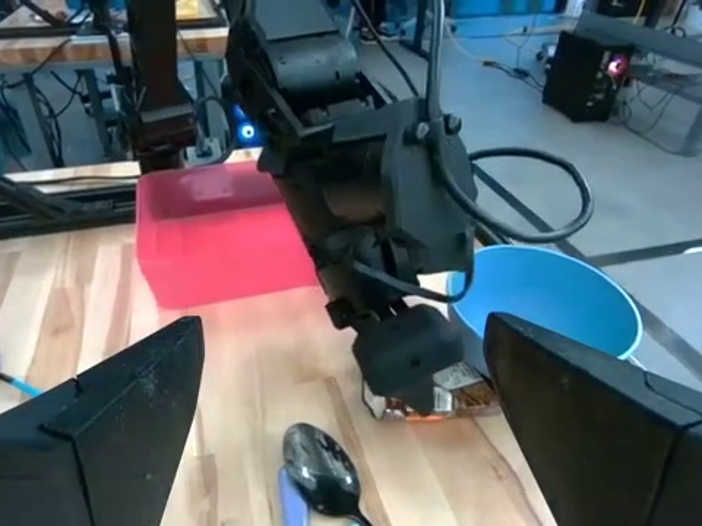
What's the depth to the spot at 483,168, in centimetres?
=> About 268 cm.
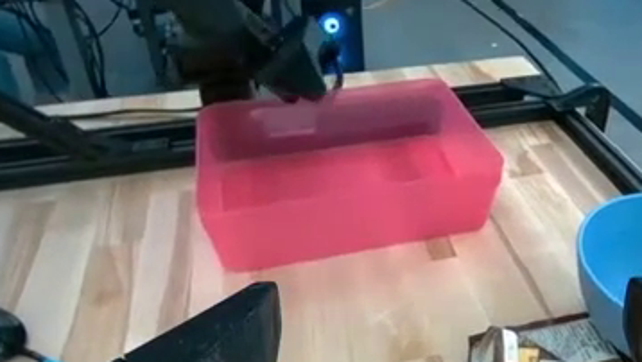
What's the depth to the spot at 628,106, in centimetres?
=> About 239 cm.
